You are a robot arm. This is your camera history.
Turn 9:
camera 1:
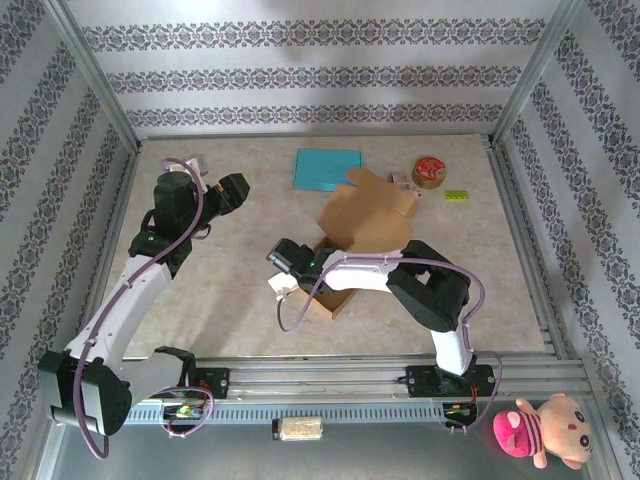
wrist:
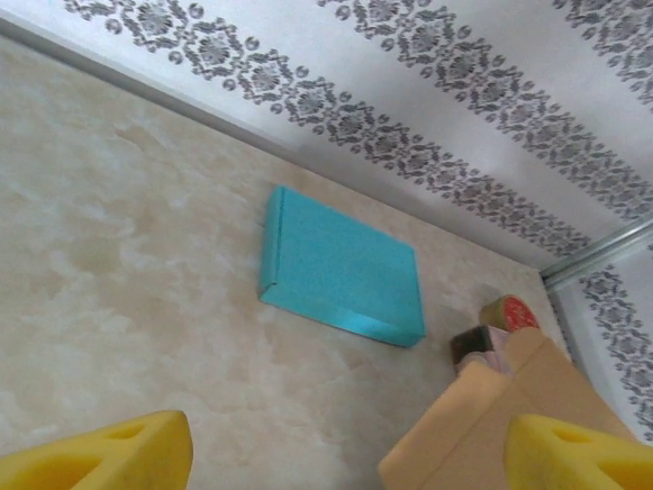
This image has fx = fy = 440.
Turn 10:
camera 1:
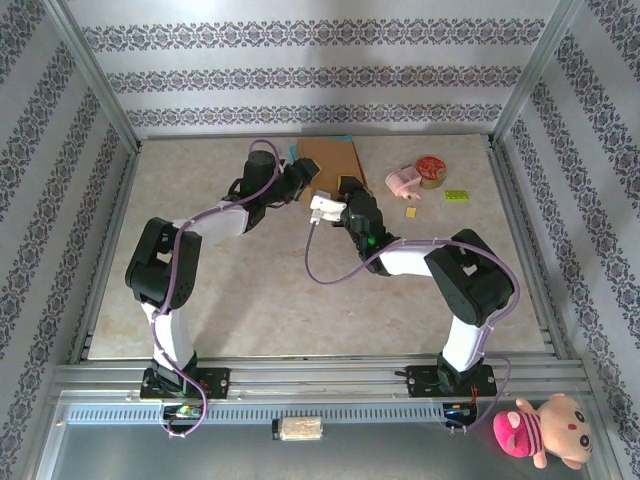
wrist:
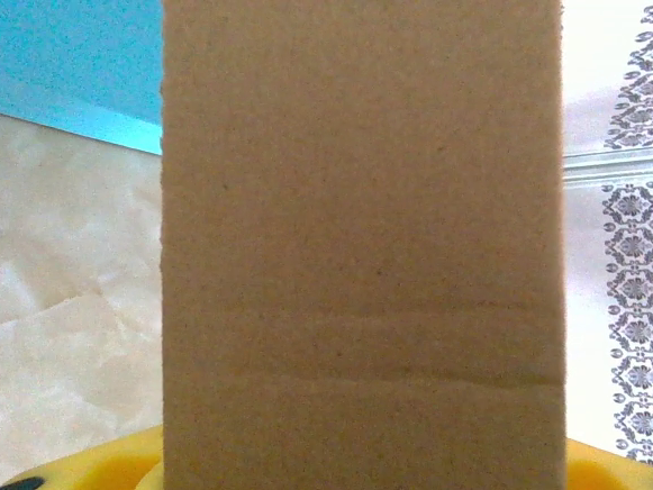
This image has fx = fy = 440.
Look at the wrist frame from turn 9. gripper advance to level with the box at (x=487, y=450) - 172 mm.
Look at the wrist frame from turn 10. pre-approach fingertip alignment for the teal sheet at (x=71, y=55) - Left 115 mm and up 74 mm.
